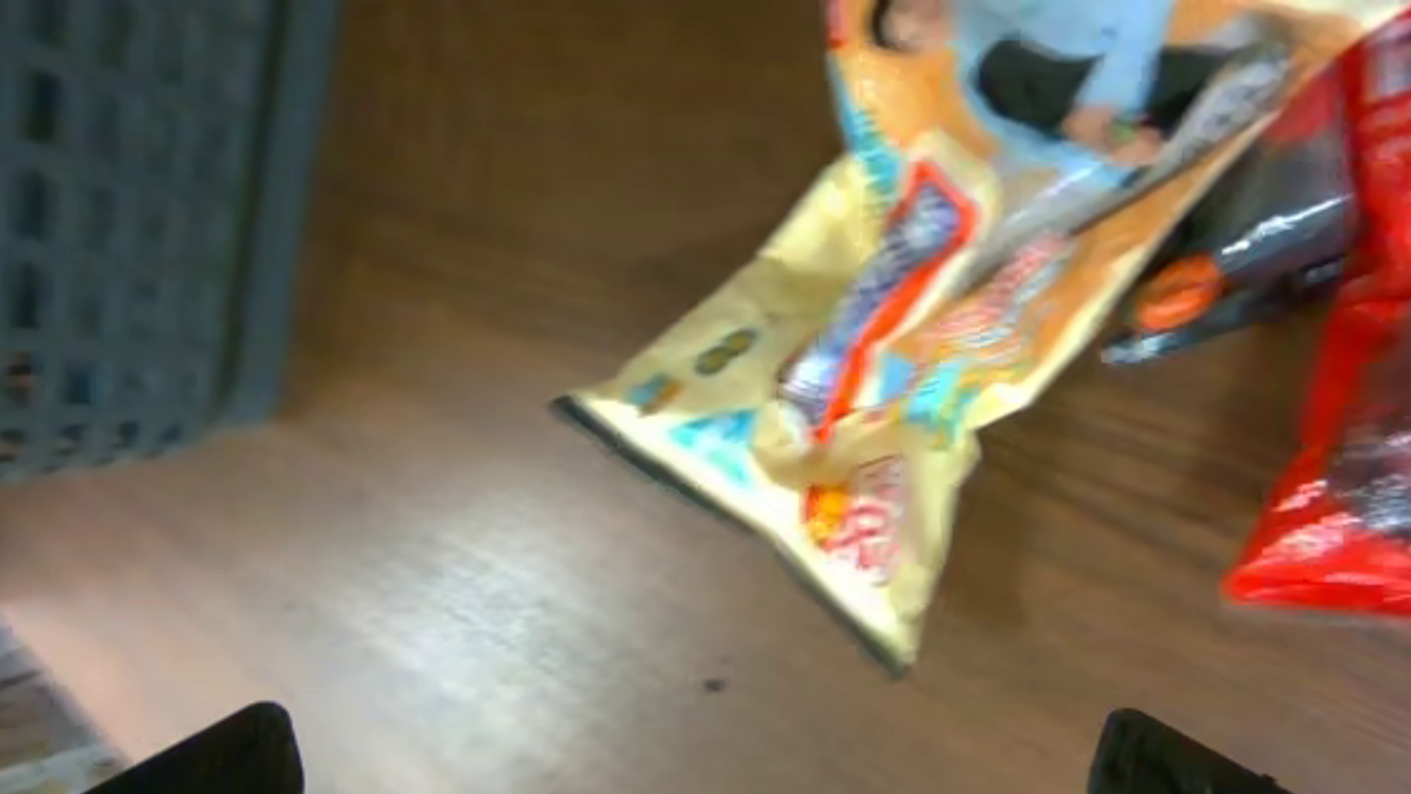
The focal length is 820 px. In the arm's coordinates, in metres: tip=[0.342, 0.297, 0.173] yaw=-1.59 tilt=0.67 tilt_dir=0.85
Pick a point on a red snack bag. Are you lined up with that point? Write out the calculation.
Red snack bag: pixel (1404, 379)
Spot straight below the gripper: (1002, 559)
Error right in the image ≈ 0.089 m
Error up in the image ≈ 0.050 m
Image right, in the arm's axes = (cos(yaw), sin(yaw)) = (cos(-1.59), sin(-1.59)) = (-0.019, -1.000)
Image up, in the arm's axes = (-sin(yaw), cos(yaw)) = (1.000, -0.019)
Move = error right * image right + error up * image up = 0.089 * (-0.019, -1.000) + 0.050 * (1.000, -0.019) = (0.048, -0.090) m
New position = tip + move = (0.342, 0.297) + (0.048, -0.090) = (0.390, 0.207) m
Length of the move = sqrt(0.048^2 + (-0.090)^2) = 0.102 m
Lined up (within 0.02 m)? 0.102 >= 0.02, so no
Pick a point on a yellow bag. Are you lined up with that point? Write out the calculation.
Yellow bag: pixel (951, 301)
Spot straight below the gripper: (1002, 559)
Error right in the image ≈ -0.002 m
Error up in the image ≈ 0.070 m
Image right, in the arm's axes = (cos(yaw), sin(yaw)) = (cos(-1.59), sin(-1.59)) = (-0.019, -1.000)
Image up, in the arm's axes = (-sin(yaw), cos(yaw)) = (1.000, -0.019)
Move = error right * image right + error up * image up = -0.002 * (-0.019, -1.000) + 0.070 * (1.000, -0.019) = (0.070, 0.001) m
New position = tip + move = (0.342, 0.297) + (0.070, 0.001) = (0.412, 0.298) m
Length of the move = sqrt(0.070^2 + 0.001^2) = 0.070 m
Lined up (within 0.02 m)? 0.070 >= 0.02, so no
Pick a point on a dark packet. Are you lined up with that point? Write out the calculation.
Dark packet: pixel (1225, 253)
Spot straight below the gripper: (1002, 559)
Error right in the image ≈ 0.055 m
Error up in the image ≈ 0.082 m
Image right, in the arm's axes = (cos(yaw), sin(yaw)) = (cos(-1.59), sin(-1.59)) = (-0.019, -1.000)
Image up, in the arm's axes = (-sin(yaw), cos(yaw)) = (1.000, -0.019)
Move = error right * image right + error up * image up = 0.055 * (-0.019, -1.000) + 0.082 * (1.000, -0.019) = (0.081, -0.057) m
New position = tip + move = (0.342, 0.297) + (0.081, -0.057) = (0.423, 0.240) m
Length of the move = sqrt(0.081^2 + (-0.057)^2) = 0.099 m
Lined up (within 0.02 m)? 0.099 >= 0.02, so no
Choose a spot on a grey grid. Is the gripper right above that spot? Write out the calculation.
Grey grid: pixel (97, 228)
Spot straight below the gripper: (1002, 559)
Error right in the image ≈ -0.348 m
Error up in the image ≈ 0.124 m
Image right, in the arm's axes = (cos(yaw), sin(yaw)) = (cos(-1.59), sin(-1.59)) = (-0.019, -1.000)
Image up, in the arm's axes = (-sin(yaw), cos(yaw)) = (1.000, -0.019)
Move = error right * image right + error up * image up = -0.348 * (-0.019, -1.000) + 0.124 * (1.000, -0.019) = (0.131, 0.346) m
New position = tip + move = (0.342, 0.297) + (0.131, 0.346) = (0.473, 0.643) m
Length of the move = sqrt(0.131^2 + 0.346^2) = 0.370 m
Lined up (within 0.02 m)? 0.370 >= 0.02, so no
